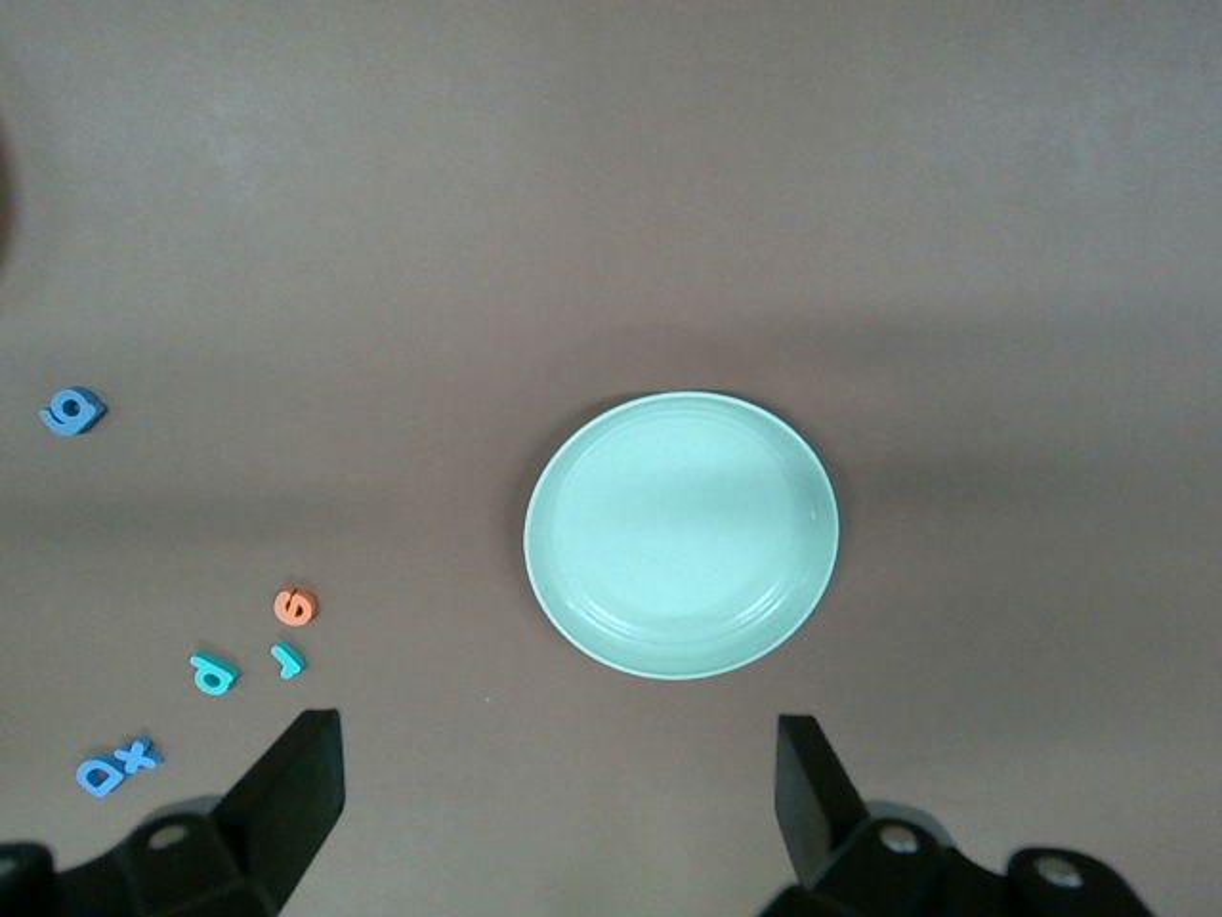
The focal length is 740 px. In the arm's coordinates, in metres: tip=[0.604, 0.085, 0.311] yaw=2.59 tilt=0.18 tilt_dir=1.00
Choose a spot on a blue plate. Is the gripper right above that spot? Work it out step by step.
Blue plate: at (684, 530)
Going straight down, the gripper lands at: (593, 419)
Error right in the picture ≈ 0.057 m
Error up in the picture ≈ -0.080 m
Picture right, in the arm's axes = (cos(yaw), sin(yaw)) = (cos(2.59), sin(2.59)) = (-0.852, 0.524)
Picture up, in the arm's axes = (-sin(yaw), cos(yaw)) = (-0.524, -0.852)
Move = error right × picture right + error up × picture up = 0.057 × (-0.852, 0.524) + (-0.080) × (-0.524, -0.852) = (-0.007, 0.098) m
Target = tip + move = (0.604, 0.085) + (-0.007, 0.098) = (0.597, 0.183) m
Length of the move = √((-0.007)² + 0.098²) = 0.098 m
Lined up (within 0.02 m)? 0.098 ≥ 0.02, so no
